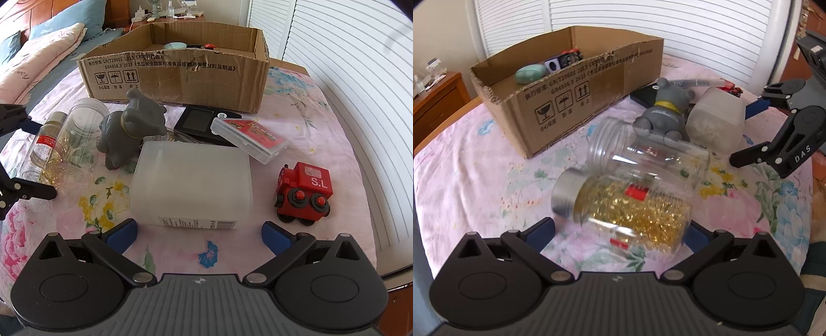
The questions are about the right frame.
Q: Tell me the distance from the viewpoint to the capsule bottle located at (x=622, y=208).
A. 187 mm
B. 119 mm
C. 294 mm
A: B. 119 mm
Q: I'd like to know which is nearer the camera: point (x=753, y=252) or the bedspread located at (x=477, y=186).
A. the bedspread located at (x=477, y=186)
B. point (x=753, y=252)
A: B. point (x=753, y=252)
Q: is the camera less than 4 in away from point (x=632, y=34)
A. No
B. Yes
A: A. No
